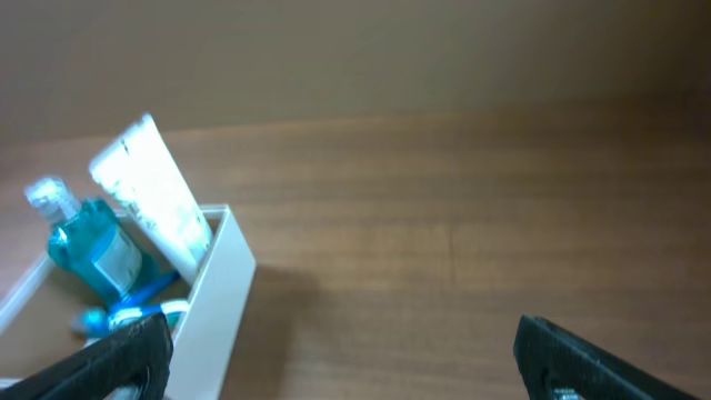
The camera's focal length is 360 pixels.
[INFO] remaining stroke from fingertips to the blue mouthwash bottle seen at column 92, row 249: 22.9 cm
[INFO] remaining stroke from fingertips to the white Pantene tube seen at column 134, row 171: 20.8 cm
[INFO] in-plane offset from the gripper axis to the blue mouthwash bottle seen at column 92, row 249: 26.0 cm left, then 12.3 cm down
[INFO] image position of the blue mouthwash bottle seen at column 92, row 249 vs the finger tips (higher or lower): Higher
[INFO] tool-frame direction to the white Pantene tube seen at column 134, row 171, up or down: Down
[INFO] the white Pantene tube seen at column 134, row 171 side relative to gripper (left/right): Left
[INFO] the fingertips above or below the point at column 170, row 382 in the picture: Above
